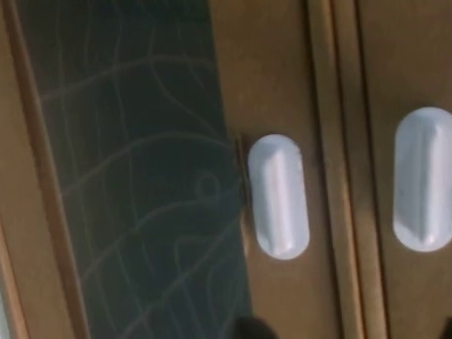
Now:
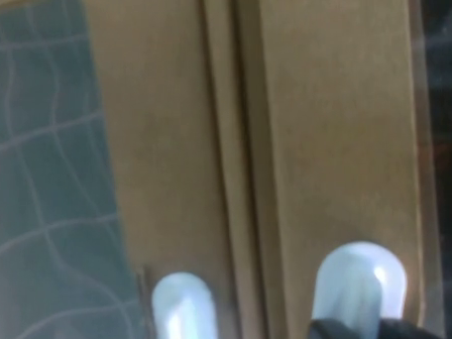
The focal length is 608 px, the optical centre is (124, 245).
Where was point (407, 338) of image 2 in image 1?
on the gripper
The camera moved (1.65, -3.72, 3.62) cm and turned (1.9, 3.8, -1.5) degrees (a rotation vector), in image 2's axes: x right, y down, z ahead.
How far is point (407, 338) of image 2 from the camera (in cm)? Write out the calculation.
Same point in image 1: it moves with the camera, so can't triangulate
Depth ≈ 10.0 cm
